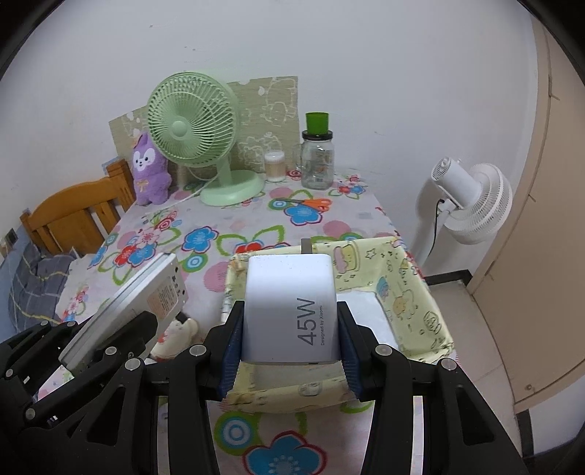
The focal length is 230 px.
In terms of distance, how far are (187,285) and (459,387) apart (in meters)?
0.369

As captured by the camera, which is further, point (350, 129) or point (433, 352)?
point (350, 129)

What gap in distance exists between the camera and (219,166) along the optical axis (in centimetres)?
51.0

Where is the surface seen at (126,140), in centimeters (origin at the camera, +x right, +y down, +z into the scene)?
(-52.2, -34.9, 50.9)

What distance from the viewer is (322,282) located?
0.358 ft

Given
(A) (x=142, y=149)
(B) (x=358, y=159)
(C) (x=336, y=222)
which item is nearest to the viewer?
(C) (x=336, y=222)

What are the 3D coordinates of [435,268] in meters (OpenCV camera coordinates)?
(0.810, 0.099, 1.070)

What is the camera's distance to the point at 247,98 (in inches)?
19.43

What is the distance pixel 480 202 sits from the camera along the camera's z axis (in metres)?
0.472

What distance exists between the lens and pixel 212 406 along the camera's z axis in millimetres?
203

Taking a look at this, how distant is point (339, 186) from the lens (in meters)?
0.549

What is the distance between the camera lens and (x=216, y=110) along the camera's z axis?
0.330 metres

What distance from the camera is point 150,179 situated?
514 millimetres

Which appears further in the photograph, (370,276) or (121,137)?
(121,137)

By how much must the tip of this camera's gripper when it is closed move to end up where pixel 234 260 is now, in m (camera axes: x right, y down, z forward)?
(-0.061, -0.026, 0.108)

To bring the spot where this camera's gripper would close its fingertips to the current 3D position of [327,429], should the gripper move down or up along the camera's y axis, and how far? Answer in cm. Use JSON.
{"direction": "down", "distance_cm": 15.4}

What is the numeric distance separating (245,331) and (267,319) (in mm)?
12

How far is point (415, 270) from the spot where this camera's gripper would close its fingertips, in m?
0.153

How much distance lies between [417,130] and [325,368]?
706 mm

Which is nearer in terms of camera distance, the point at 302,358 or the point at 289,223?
the point at 302,358

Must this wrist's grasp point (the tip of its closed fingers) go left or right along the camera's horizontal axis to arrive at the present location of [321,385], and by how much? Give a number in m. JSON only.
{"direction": "right", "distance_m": 0.021}

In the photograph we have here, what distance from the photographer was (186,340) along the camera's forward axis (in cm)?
25.7

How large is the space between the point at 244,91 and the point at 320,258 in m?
0.576

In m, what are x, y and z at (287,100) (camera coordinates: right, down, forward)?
(-0.009, -0.401, 0.507)

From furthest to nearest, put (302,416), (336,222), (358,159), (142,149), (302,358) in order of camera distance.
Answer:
(358,159)
(142,149)
(336,222)
(302,416)
(302,358)

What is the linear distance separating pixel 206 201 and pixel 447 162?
0.678m

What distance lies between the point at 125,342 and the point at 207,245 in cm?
33.4
